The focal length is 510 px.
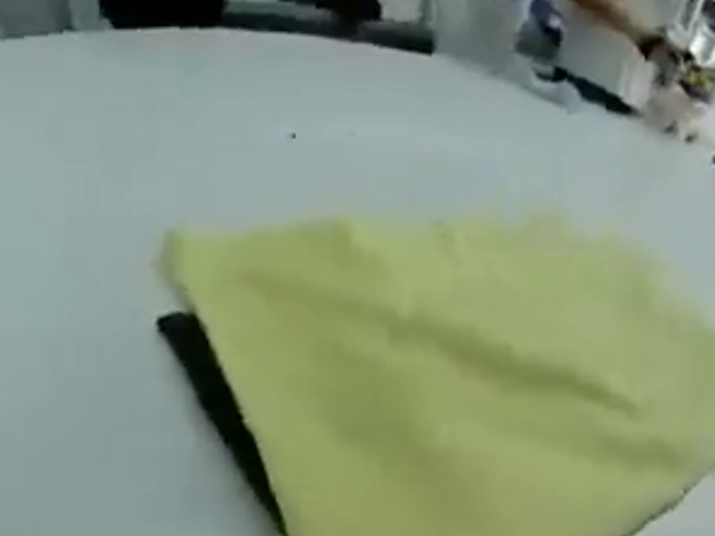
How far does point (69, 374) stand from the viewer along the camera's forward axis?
7.04 inches

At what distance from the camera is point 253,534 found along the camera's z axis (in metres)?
0.144

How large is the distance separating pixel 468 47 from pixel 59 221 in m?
2.332

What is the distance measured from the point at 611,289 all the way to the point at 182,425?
0.297m

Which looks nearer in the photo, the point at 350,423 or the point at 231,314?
the point at 350,423

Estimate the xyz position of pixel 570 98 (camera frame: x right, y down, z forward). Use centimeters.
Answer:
(46.4, -40.0, 104.8)

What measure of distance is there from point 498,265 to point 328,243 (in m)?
0.111

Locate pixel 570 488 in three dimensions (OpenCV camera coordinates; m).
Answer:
(0.087, 0.087, 0.182)

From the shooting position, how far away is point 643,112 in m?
1.424

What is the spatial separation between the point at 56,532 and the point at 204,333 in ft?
0.344

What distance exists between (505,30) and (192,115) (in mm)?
2336

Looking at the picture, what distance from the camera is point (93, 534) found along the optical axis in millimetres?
129

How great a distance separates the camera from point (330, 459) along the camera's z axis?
0.170 m

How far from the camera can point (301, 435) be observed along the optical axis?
175 mm

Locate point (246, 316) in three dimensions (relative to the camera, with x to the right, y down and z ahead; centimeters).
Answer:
(-4.9, 2.0, 22.3)

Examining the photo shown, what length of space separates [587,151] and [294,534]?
0.760 metres

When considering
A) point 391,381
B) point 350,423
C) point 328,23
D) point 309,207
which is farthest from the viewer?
point 328,23

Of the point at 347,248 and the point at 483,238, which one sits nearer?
the point at 347,248

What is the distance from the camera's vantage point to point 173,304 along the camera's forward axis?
0.746 feet

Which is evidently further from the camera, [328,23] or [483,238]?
[328,23]

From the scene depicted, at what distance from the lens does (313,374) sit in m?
0.202

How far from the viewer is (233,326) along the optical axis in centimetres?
21.6

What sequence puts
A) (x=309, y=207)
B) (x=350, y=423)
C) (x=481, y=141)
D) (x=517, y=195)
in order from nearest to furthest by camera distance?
1. (x=350, y=423)
2. (x=309, y=207)
3. (x=517, y=195)
4. (x=481, y=141)
